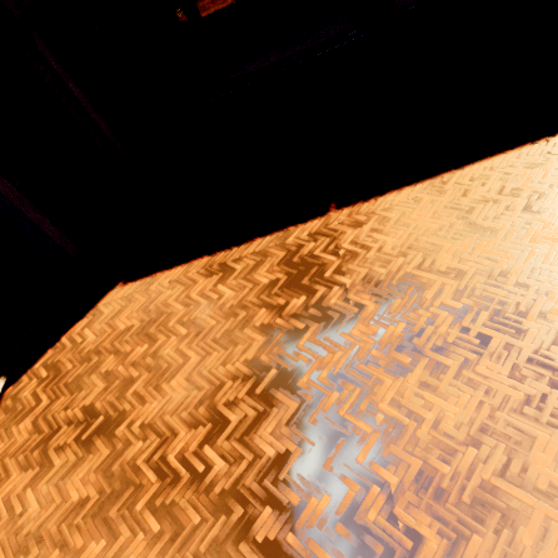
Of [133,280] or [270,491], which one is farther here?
[133,280]

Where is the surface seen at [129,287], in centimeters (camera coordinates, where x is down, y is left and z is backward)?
(16, 259, -720)

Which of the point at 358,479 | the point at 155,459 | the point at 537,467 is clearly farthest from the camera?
the point at 155,459

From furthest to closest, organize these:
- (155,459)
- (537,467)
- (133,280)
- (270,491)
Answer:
(133,280), (155,459), (270,491), (537,467)

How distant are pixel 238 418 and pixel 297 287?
6.33 ft

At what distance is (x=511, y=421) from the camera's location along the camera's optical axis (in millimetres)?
3441

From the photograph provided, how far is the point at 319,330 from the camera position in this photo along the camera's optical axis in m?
4.94

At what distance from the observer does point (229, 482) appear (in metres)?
4.14

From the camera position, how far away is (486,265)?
15.1ft

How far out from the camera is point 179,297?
21.2 feet

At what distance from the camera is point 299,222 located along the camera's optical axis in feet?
21.4

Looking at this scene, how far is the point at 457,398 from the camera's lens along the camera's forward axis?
376 centimetres

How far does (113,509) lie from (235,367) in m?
2.01

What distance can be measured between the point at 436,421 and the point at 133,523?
3324mm

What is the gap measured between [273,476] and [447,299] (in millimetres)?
2700

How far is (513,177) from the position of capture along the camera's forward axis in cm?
532

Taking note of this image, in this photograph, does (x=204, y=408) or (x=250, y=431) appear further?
(x=204, y=408)

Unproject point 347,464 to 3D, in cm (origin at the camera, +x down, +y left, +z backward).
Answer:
(179, -66, -378)

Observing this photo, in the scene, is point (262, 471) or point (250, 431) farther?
point (250, 431)

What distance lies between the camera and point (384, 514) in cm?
338

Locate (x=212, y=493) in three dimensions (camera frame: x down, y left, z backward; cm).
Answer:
(222, 68, -414)

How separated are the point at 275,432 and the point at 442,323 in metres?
2.18

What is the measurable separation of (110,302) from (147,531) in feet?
13.1
